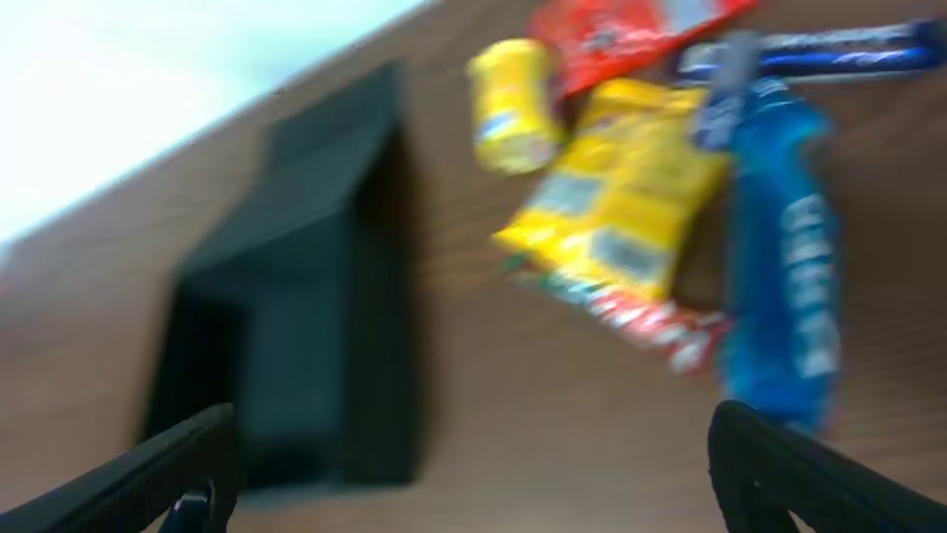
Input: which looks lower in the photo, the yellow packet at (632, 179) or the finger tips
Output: The finger tips.
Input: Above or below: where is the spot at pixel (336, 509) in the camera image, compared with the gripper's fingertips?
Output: Below.
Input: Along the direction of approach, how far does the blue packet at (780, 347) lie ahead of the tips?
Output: 11 cm.
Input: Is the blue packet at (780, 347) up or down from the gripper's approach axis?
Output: Down.
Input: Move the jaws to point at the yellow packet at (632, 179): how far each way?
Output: Right 9 cm, then up 0 cm.
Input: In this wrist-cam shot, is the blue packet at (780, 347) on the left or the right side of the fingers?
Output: Right.
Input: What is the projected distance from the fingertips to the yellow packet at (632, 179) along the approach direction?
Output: 20 cm.
